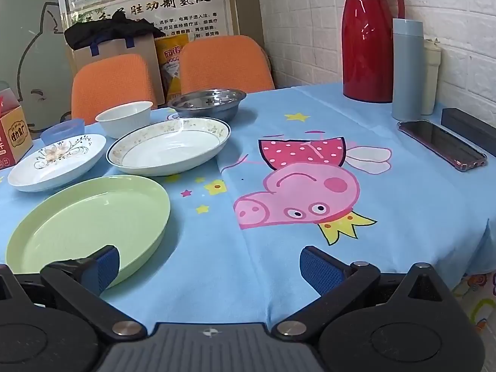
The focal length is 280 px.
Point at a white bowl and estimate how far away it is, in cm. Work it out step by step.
Position in the image: (120, 120)
Opposite edges: (102, 128), (151, 106)
Size in the image = √((151 - 102)² + (128 - 106)²) = 54 px
True size ≈ 10.0 cm
Distance = focal length · true size / size in the image = 280 · 10.0 / 54 = 51.9 cm
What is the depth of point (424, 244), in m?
0.184
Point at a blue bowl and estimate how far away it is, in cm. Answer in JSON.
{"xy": [47, 135], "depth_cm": 52.6}
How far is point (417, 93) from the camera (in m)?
0.381
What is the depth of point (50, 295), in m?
0.073
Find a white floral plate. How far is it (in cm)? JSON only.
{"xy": [170, 147], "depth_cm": 43.6}
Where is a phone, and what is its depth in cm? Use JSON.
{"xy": [422, 130], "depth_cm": 35.6}
